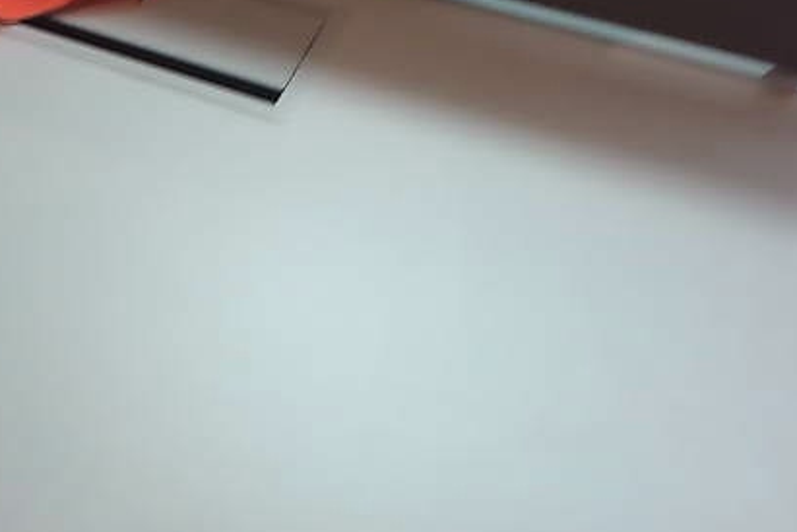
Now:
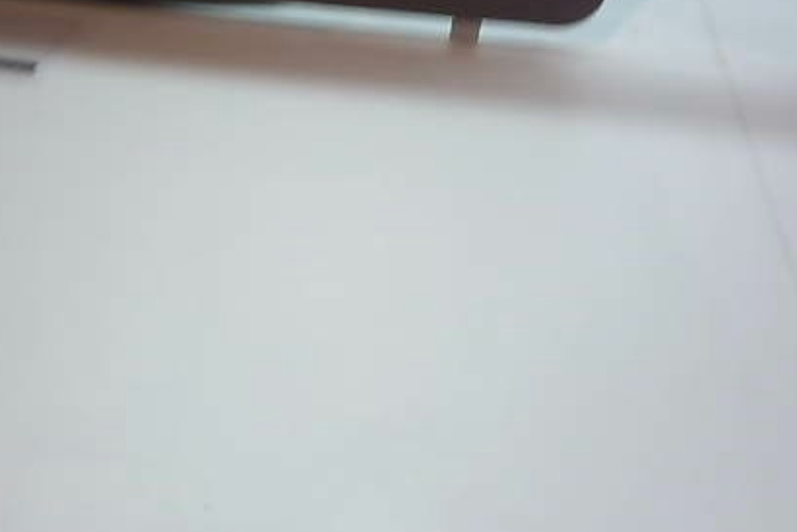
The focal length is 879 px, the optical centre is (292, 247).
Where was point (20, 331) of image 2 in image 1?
[278, 521]
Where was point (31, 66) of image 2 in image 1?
[278, 95]
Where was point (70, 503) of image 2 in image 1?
out of view
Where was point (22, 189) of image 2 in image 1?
[272, 302]
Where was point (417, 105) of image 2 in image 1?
[710, 204]
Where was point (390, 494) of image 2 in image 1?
out of view
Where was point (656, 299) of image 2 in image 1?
out of view
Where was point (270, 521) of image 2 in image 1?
out of view
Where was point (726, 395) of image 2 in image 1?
out of view
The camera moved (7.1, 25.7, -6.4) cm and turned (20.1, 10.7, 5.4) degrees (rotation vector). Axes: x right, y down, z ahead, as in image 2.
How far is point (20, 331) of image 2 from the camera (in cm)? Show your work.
Match in image 1: (278, 521)
Lens distortion: small
With the camera's turn undone = (278, 521) rotated by (-20.1, -10.7, -5.4) degrees = (139, 939)
Shift in y = 939 - 331 = 608 px
Pixels from centre = 939 - 247 = 692 px
Depth = (focal length · move down - pixels from centre · move ahead) / shift = (879 · 25.7 - 692 · (-6.4)) / 608 = (22590.3 - (-4428.8)) / 608 = 27019.1 / 608 = 44.4 cm
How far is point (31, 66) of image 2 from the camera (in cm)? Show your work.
Match in image 1: (278, 95)
Lens distortion: small
With the camera's turn undone = (278, 95) rotated by (-20.1, -10.7, -5.4) degrees = (110, 417)
Shift in y = 417 - 66 = 351 px
Pixels from centre = 417 - 247 = 170 px
Depth = (focal length · move down - pixels from centre · move ahead) / shift = (879 · 25.7 - 170 · (-6.4)) / 351 = (22590.3 - (-1088)) / 351 = 23678.3 / 351 = 67.5 cm
